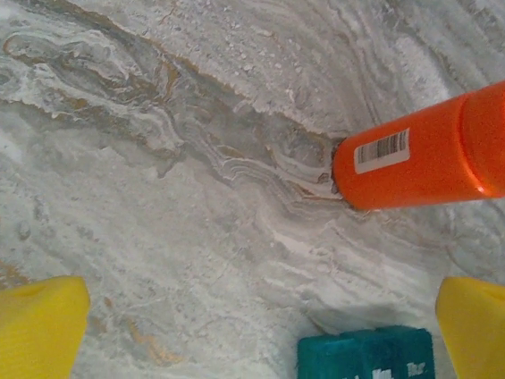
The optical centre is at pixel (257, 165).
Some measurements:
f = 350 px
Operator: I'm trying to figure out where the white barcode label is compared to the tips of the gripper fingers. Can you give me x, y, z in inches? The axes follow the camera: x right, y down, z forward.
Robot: 2.8, -1.7, 3.7
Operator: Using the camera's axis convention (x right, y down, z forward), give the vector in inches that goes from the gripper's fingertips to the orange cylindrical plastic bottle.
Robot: 3.6, -1.7, 2.3
